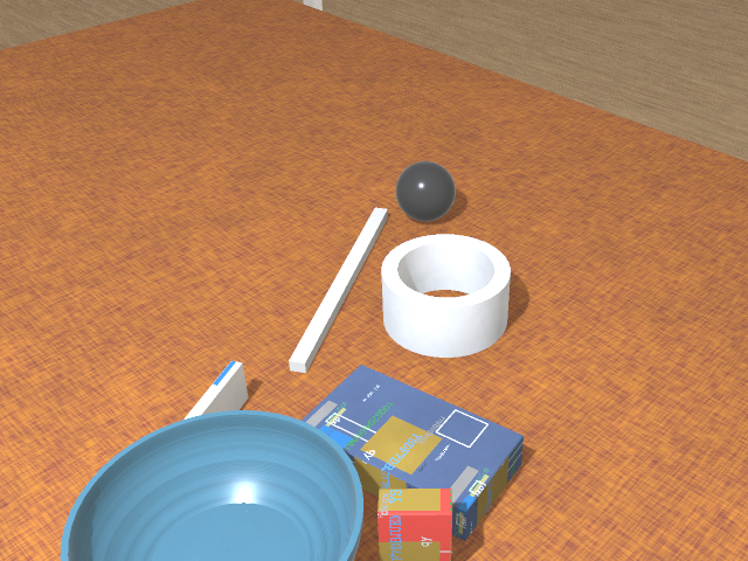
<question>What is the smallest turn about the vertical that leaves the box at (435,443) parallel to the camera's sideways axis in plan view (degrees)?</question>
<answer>36</answer>
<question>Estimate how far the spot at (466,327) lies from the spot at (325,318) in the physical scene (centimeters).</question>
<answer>11.7</answer>
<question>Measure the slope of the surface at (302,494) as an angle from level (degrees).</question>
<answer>40</answer>
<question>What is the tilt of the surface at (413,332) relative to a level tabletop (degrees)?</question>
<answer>90</answer>
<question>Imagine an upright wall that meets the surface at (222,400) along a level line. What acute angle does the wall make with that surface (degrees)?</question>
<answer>1</answer>
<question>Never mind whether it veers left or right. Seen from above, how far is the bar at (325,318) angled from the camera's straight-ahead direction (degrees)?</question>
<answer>18</answer>
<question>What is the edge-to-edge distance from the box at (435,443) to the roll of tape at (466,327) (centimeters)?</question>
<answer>5.8</answer>
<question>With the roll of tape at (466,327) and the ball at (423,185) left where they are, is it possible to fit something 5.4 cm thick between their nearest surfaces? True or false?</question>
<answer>true</answer>
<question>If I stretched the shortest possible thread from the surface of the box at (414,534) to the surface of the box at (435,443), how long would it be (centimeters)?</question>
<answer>0.8</answer>
